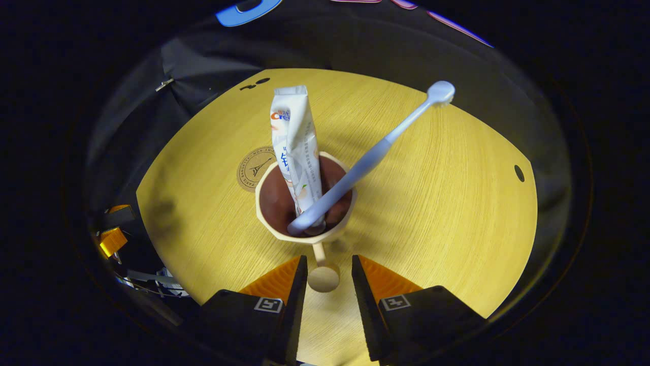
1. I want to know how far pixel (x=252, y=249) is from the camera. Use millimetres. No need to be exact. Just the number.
197
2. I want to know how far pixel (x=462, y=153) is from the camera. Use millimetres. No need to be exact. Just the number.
221
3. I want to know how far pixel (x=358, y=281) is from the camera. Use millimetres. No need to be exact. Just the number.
104
